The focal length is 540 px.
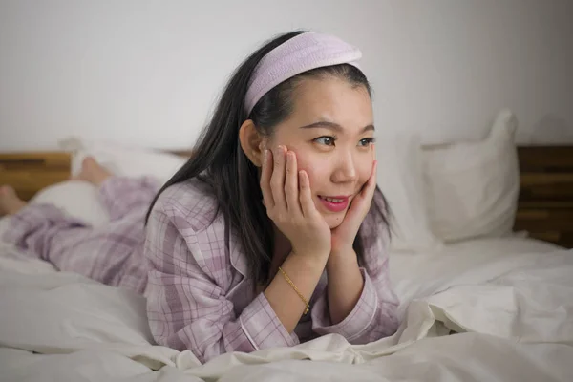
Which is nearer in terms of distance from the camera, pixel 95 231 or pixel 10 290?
pixel 10 290

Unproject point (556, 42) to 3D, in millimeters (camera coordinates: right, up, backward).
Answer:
(947, 521, -1903)

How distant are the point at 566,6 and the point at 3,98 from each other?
2.00 metres

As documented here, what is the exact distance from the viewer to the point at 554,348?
0.78 metres

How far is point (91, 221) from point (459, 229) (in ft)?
3.66

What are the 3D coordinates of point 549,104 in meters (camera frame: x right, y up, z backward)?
(0.94, 0.31, -1.95)

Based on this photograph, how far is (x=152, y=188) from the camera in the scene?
164 cm

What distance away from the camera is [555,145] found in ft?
6.36

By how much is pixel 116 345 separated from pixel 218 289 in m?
0.19

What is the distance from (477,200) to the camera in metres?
1.70

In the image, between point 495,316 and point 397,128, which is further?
point 397,128

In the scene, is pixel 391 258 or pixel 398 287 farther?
pixel 391 258

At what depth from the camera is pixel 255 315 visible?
35.6 inches

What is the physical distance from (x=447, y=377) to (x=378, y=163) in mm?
1053

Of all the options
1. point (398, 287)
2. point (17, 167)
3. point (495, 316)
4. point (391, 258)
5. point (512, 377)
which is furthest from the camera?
point (17, 167)

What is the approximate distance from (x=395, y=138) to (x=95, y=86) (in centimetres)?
108

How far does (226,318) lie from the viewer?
0.94m

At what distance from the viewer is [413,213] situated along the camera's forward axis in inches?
65.1

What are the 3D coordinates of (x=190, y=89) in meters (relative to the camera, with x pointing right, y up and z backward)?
(-0.34, 0.36, -1.94)

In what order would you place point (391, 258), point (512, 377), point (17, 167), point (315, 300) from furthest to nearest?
point (17, 167), point (391, 258), point (315, 300), point (512, 377)

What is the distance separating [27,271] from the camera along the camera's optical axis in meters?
1.34

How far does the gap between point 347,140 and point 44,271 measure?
89cm

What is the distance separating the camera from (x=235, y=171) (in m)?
1.02
